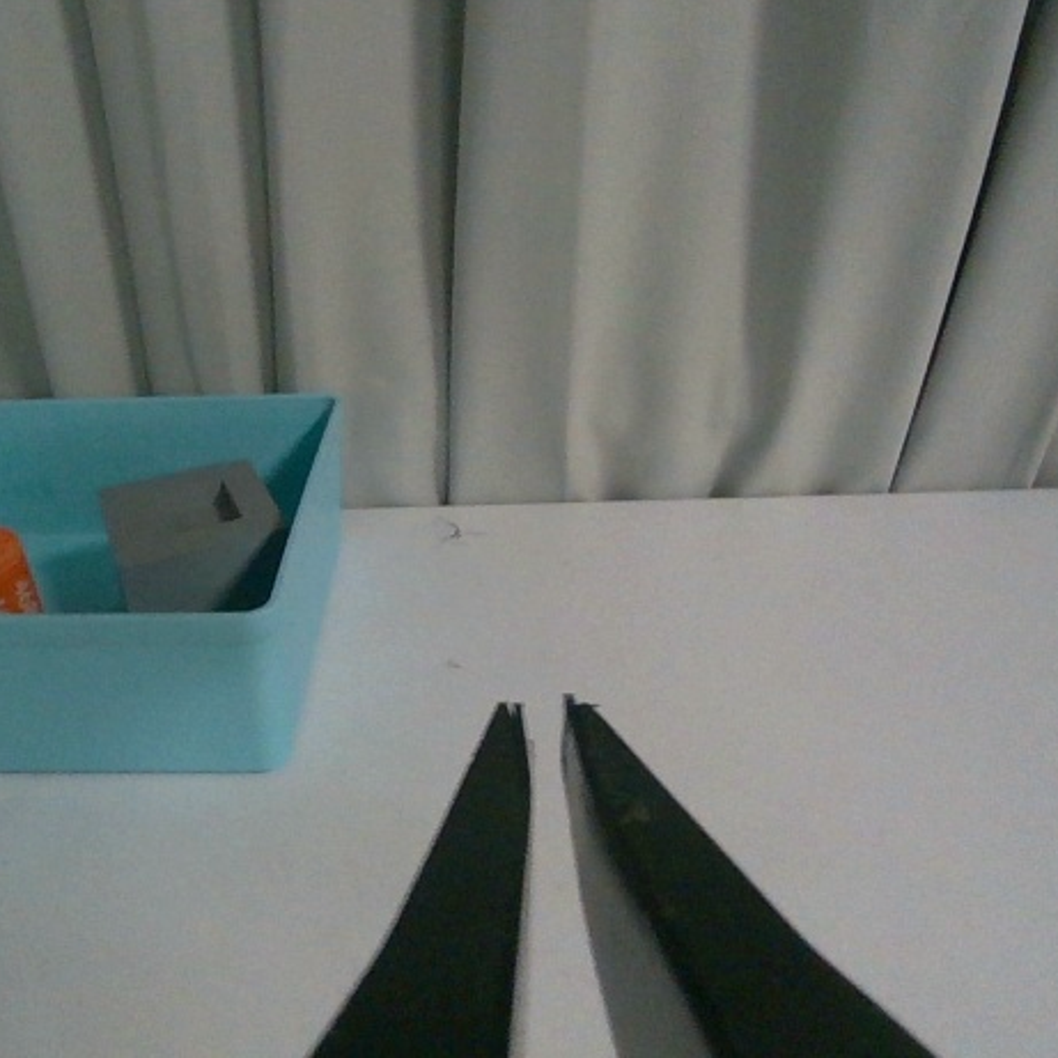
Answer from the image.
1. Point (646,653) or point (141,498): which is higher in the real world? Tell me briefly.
It's point (141,498).
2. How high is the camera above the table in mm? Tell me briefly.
The camera is at 341 millimeters.
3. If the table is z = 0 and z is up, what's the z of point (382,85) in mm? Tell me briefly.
It's 283 millimeters up.
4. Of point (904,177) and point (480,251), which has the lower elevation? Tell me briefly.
Point (480,251) is lower.
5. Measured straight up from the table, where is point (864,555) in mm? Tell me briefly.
It's 0 millimeters up.
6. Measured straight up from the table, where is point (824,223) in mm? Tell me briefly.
Its height is 200 millimeters.
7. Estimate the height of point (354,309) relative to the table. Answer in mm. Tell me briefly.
Its height is 152 millimeters.
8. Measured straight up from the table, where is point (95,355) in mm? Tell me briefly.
Its height is 127 millimeters.
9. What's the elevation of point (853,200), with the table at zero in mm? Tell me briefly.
Its height is 214 millimeters.
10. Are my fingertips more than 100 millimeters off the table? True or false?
True.
